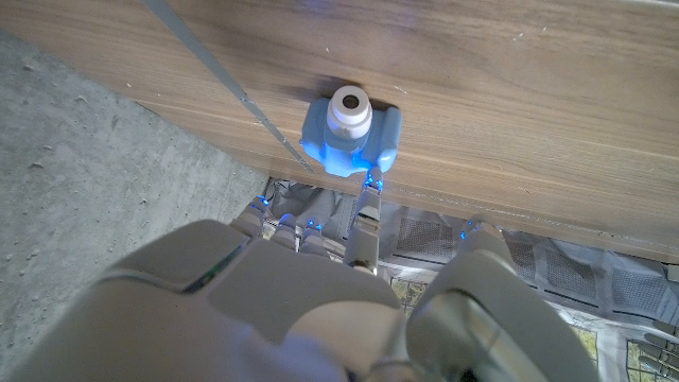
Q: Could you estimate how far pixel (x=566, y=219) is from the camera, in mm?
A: 458 mm.
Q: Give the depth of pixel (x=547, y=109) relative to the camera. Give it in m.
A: Around 0.159 m.
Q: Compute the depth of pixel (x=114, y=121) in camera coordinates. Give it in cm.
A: Pixel (x=114, y=121) sits about 33.6 cm away.
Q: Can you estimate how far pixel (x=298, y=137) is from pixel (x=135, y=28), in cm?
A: I'd say 19.0 cm.
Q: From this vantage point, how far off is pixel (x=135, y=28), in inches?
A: 6.9 in or so.
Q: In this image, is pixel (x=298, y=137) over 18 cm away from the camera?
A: yes
